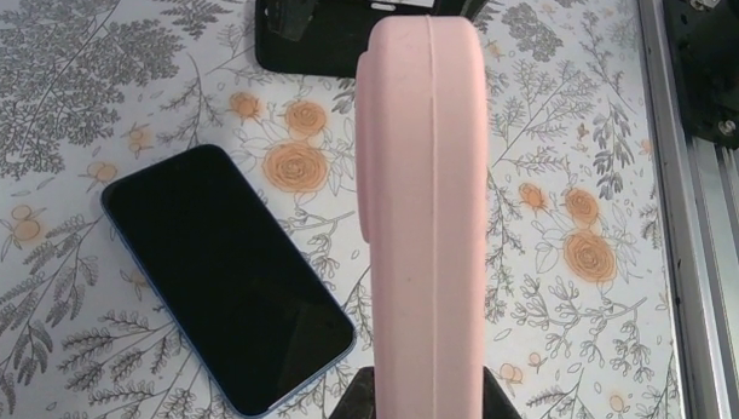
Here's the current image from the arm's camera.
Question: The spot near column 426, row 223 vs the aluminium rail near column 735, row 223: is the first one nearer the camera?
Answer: Yes.

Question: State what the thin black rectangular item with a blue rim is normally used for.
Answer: making calls, messaging and using apps

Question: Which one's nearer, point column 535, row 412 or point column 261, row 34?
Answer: Point column 535, row 412 and point column 261, row 34 differ in depth, and the closer of them is point column 535, row 412.

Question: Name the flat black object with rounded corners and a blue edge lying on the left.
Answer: a smartphone

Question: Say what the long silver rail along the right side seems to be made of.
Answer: It seems to be made of metal, probably aluminium.

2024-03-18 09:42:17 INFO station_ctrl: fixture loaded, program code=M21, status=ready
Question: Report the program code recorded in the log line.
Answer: The program code recorded in the log line is M21.

